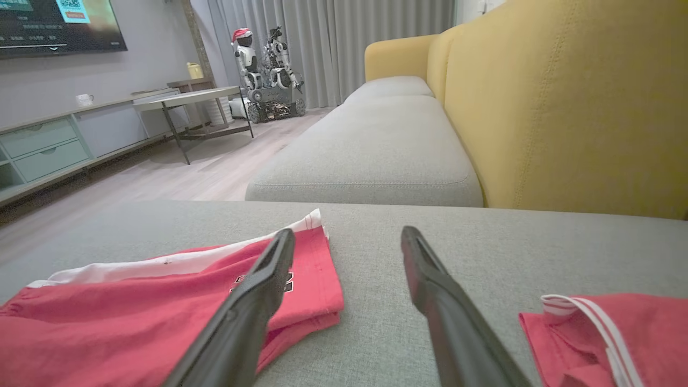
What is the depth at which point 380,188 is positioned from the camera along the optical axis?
0.561m

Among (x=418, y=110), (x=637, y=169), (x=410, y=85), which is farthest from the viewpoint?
(x=410, y=85)

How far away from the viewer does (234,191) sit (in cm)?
146.7

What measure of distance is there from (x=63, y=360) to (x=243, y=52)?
385.0 cm

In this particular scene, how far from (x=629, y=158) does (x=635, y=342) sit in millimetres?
389

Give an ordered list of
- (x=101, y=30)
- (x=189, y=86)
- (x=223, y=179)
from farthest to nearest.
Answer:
(x=189, y=86), (x=101, y=30), (x=223, y=179)

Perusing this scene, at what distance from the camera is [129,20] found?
236.3 cm

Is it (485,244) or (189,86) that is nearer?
(485,244)

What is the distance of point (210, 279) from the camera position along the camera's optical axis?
0.251 meters

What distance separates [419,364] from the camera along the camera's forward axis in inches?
7.16

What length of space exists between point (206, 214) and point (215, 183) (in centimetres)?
130.4

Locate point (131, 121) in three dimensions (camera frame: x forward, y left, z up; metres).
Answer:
(2.126, 1.749, 0.770)

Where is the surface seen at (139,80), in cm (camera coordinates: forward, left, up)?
(249.3, 198.7, 131.0)

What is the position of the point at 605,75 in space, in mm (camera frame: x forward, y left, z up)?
(341, -356, 190)

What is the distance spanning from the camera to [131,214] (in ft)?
1.592

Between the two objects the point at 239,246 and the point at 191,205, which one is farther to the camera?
the point at 191,205

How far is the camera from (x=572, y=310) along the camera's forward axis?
176mm

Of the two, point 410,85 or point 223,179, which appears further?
point 410,85

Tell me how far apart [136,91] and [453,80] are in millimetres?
2884

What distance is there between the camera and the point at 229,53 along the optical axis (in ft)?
11.735

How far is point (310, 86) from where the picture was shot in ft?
11.824

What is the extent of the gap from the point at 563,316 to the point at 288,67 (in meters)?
3.568

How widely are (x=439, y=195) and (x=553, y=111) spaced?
226mm
